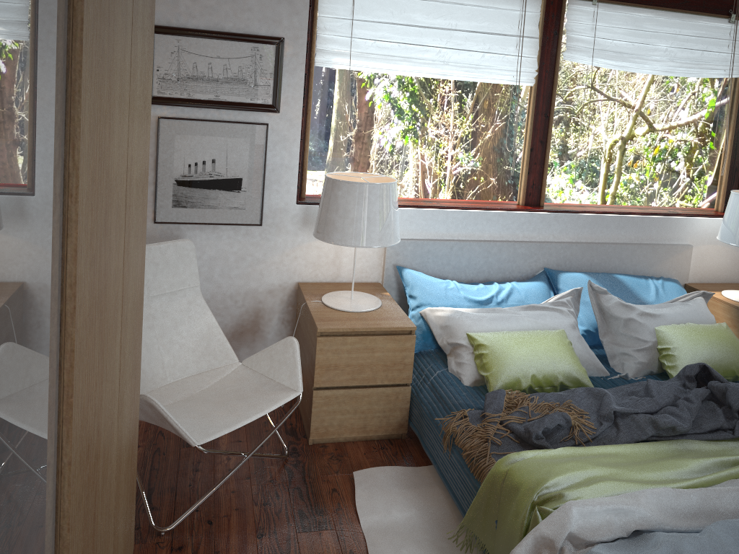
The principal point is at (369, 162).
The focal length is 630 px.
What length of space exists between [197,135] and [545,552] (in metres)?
2.14

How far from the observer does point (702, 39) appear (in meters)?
3.71

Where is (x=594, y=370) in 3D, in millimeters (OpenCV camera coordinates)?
(1008, 931, 2823)

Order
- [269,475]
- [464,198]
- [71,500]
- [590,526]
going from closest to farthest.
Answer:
[71,500], [590,526], [269,475], [464,198]

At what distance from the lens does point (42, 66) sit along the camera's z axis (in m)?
0.59

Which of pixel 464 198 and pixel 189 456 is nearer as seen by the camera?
pixel 189 456

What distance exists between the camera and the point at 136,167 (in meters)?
1.30

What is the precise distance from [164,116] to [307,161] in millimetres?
734

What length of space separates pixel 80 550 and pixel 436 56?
2773 millimetres

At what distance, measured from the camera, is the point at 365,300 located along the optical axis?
2.92 m

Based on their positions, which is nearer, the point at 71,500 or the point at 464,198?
the point at 71,500

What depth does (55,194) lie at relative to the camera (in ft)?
2.19

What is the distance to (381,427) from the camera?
2697 millimetres

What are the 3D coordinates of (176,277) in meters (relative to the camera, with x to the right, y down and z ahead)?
(-0.81, 0.48, 2.65)

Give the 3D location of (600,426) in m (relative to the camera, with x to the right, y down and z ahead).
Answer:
(0.82, 0.94, 2.23)

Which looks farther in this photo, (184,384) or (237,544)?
(184,384)

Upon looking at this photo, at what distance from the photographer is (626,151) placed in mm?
3710

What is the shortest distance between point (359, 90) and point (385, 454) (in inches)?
67.9

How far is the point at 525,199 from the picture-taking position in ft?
11.8

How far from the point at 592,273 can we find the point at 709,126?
1.25 m

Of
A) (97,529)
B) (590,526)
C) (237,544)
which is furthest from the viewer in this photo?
(237,544)

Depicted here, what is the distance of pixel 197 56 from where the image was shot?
2.90m

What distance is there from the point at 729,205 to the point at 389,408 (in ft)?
7.25
